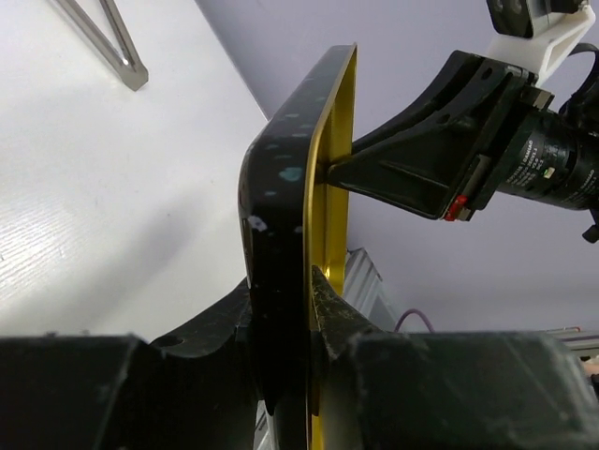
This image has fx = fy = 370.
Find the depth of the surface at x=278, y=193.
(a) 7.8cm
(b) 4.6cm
a

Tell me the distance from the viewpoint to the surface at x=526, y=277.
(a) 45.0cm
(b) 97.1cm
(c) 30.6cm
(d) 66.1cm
d

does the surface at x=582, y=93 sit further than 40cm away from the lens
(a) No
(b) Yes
a

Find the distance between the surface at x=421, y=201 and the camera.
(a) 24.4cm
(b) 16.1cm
a

